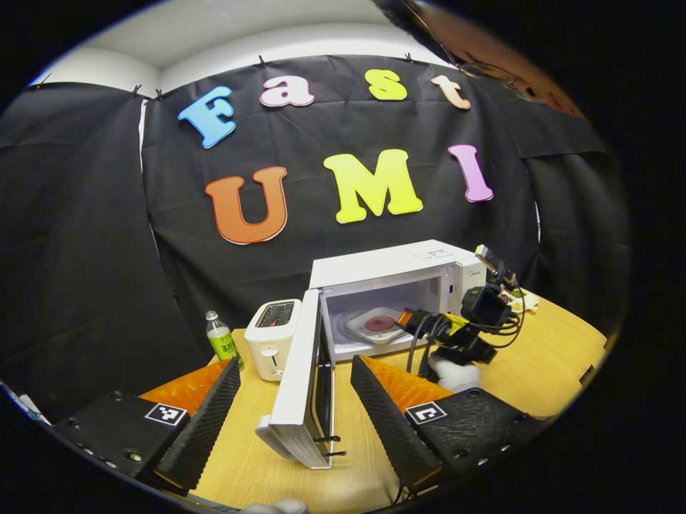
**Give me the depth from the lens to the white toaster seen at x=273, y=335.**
Close to 41.3 centimetres.

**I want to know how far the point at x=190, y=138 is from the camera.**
I'd say 64.5 centimetres.

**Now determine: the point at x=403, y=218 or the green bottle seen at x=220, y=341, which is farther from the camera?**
That's the point at x=403, y=218.

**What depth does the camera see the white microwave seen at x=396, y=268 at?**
48.4 centimetres, roughly.

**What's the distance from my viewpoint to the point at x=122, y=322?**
I'd estimate 45.0 centimetres.

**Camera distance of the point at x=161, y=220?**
The point at x=161, y=220 sits about 64.7 centimetres away.

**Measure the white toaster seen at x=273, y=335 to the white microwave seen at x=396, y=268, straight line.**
30.0 centimetres

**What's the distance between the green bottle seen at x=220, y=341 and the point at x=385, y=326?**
It's about 41.5 centimetres.

